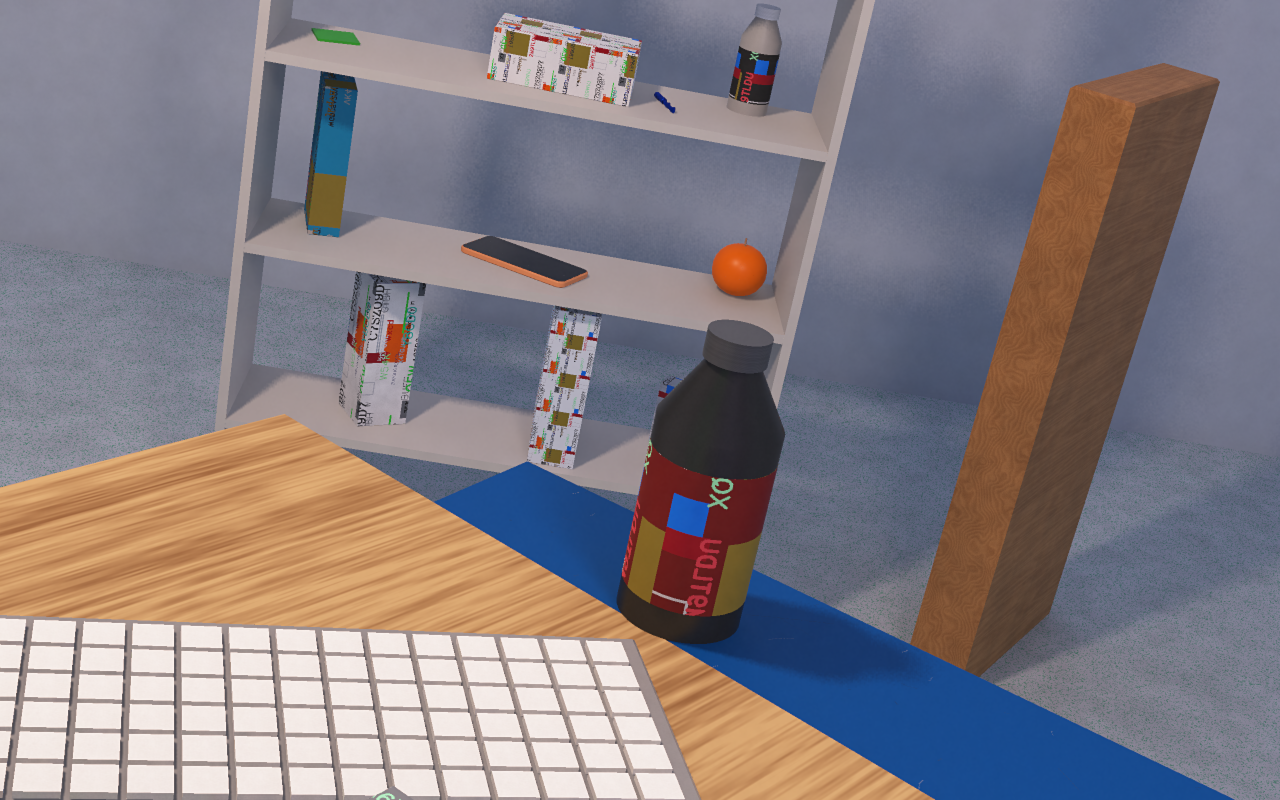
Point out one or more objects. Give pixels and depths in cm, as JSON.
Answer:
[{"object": "keyboard", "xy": [325, 714], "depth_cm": 69.0}]

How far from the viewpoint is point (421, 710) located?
710 millimetres

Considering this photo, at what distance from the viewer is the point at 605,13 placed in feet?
10.326

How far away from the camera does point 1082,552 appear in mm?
2937

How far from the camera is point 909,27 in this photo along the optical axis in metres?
3.167

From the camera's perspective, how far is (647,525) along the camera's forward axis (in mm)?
815

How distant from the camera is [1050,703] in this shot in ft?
8.092

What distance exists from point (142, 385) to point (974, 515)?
133.9 cm

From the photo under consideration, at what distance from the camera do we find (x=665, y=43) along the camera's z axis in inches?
124.81

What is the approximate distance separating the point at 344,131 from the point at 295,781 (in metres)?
1.597

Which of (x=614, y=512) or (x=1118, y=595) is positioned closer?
(x=614, y=512)

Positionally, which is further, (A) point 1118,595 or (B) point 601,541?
(A) point 1118,595

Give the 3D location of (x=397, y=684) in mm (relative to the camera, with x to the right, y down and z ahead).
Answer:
(-98, 114, 719)

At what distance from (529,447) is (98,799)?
5.410 ft

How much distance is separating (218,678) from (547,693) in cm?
13.2

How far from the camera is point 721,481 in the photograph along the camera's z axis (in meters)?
0.792

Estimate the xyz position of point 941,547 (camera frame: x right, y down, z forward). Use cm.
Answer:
(40.2, 19.7, 238.5)

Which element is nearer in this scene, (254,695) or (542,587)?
(254,695)
